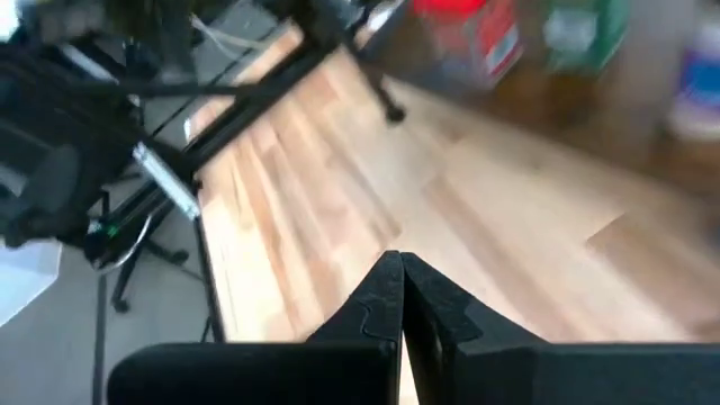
[request] I want to know how far the surface at [593, 32] is from the camera. Use cm. No need to be exact.
[reply] 27
[request] The surface at [123, 100] to the surface at [263, 198], how far in cm? No need to be exact.
[reply] 27
[request] Camera-to-surface at [263, 198] range in cm? No need to be exact.
[reply] 57
